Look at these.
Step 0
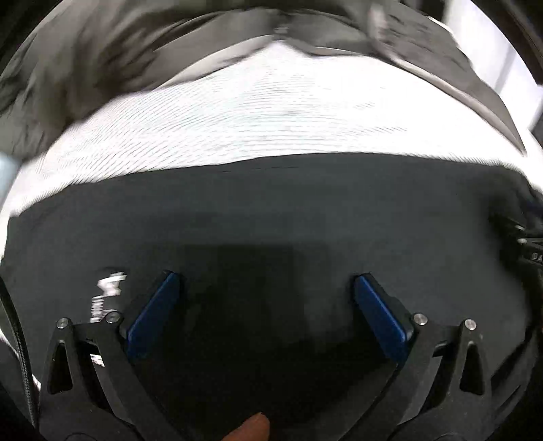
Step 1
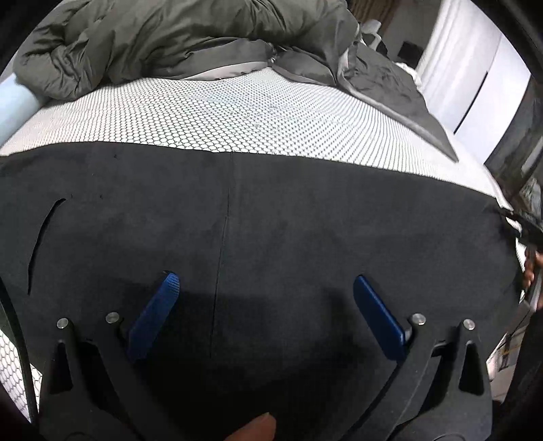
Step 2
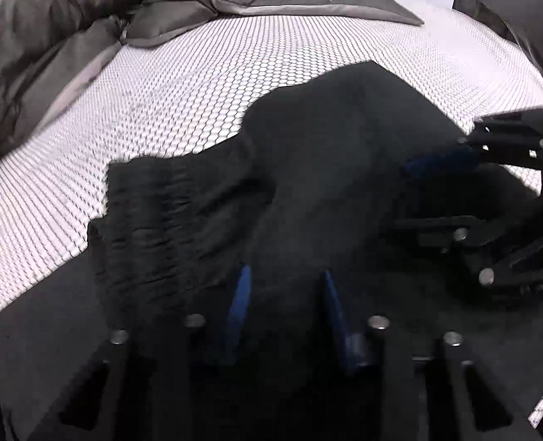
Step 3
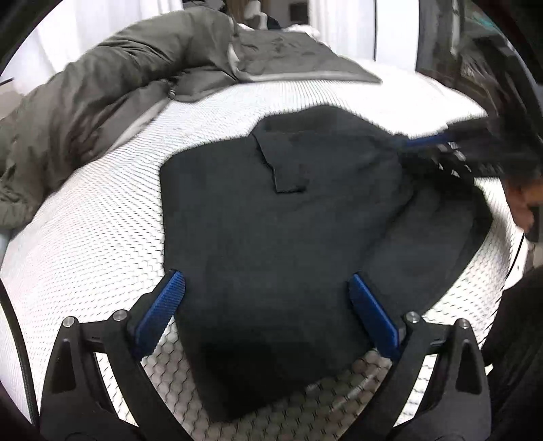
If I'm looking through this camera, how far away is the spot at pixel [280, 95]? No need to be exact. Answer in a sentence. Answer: It's 18 in away.
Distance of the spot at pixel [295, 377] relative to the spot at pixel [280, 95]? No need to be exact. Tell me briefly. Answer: About 21 in apart.
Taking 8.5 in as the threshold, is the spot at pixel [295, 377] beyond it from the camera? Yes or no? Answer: no
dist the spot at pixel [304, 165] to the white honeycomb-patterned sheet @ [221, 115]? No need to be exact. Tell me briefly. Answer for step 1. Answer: About 7 in, straight-line.
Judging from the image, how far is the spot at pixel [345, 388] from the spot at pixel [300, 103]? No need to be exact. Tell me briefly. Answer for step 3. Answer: About 18 in apart.
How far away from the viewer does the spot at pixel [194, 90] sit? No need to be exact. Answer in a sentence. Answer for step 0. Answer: Its depth is about 10 in.
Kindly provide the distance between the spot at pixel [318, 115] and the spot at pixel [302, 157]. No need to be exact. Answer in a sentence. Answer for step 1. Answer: The distance is about 8 in.
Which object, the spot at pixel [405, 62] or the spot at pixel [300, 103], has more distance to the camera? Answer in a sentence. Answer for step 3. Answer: My answer is the spot at pixel [405, 62].
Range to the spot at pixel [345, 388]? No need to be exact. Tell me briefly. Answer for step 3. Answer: About 4 in from the camera.
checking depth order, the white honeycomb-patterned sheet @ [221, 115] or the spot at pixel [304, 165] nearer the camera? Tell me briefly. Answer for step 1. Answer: The spot at pixel [304, 165], it seems.
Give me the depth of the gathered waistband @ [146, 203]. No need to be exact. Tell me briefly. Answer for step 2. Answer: Roughly 6 in from the viewpoint.
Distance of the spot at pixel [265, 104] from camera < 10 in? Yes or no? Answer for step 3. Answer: no
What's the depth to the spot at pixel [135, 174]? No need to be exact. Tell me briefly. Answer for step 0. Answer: Somewhere near 6 in.
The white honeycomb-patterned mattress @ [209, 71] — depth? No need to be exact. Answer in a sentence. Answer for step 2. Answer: The camera is 11 in from the white honeycomb-patterned mattress @ [209, 71].
